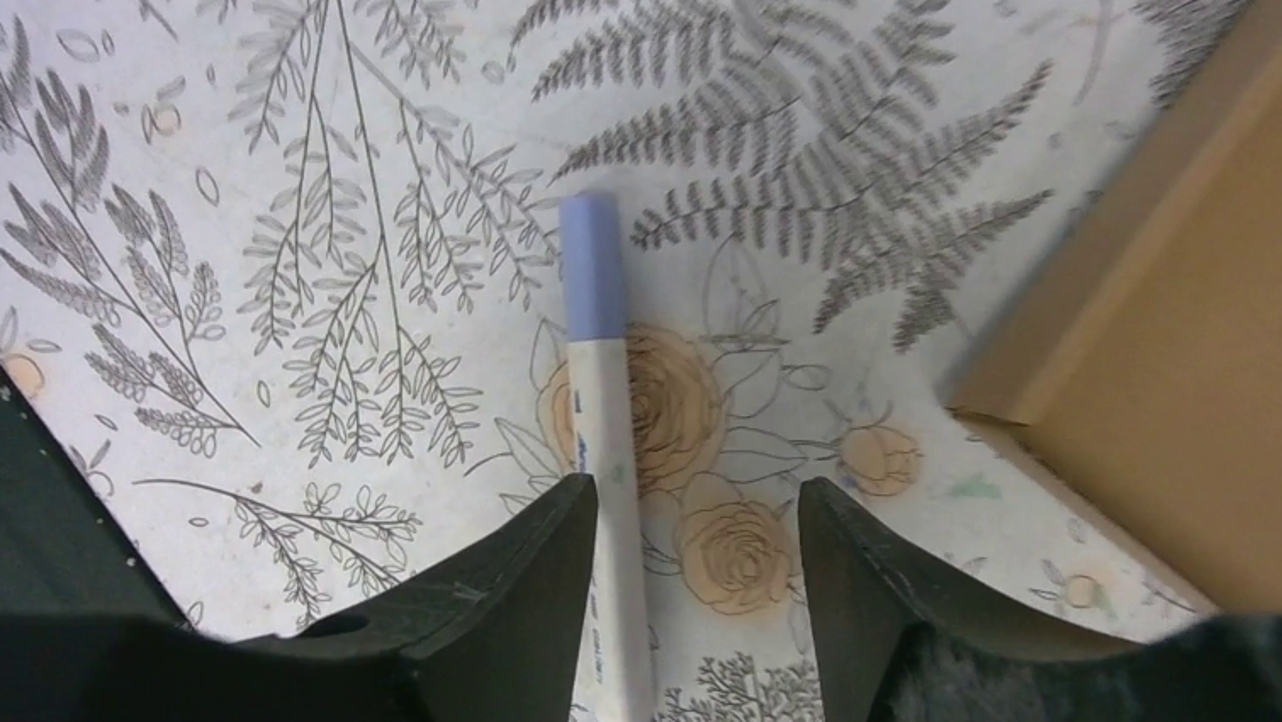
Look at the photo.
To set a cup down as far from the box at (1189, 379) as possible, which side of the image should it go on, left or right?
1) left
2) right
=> 1
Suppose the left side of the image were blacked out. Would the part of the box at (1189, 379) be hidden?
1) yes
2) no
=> 2
